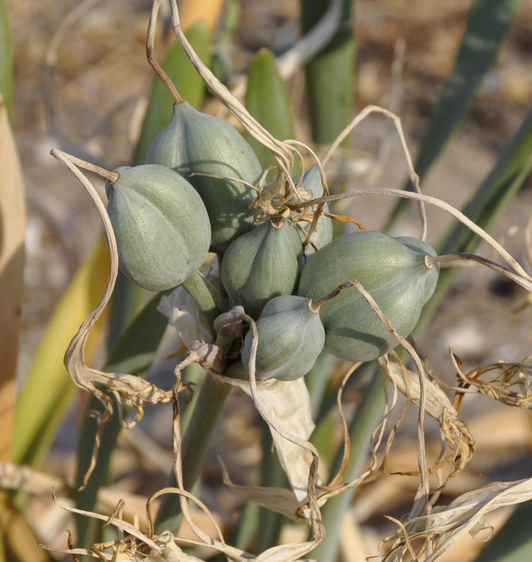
Give an estimate of the overall length of the green seed capsule at pixel (211, 158).
1.3 inches
Guess how far the curled dry leaf at pixel (433, 408) is from the lens.
10.1 inches
Guess the length of the cluster of seed capsule at pixel (261, 252).
3.0 inches
